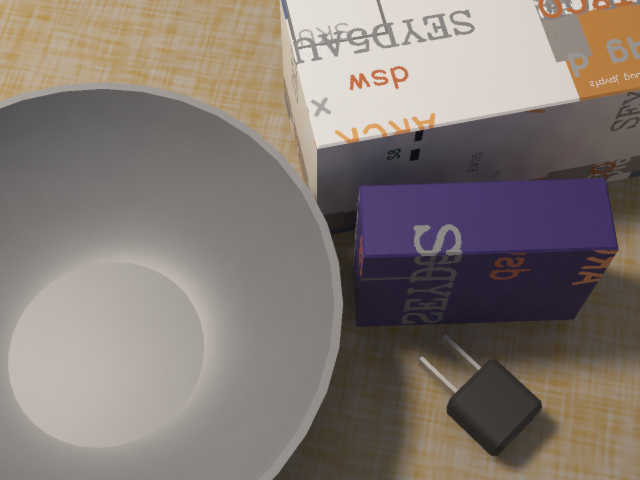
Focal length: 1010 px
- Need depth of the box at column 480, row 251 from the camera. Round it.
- About 34 cm.
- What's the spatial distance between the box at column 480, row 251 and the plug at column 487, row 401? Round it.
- ~6 cm
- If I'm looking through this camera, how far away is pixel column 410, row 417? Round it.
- Pixel column 410, row 417 sits about 38 cm away.
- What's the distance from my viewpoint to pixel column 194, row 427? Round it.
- Roughly 37 cm.
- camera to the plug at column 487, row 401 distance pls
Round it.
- I'd estimate 37 cm.
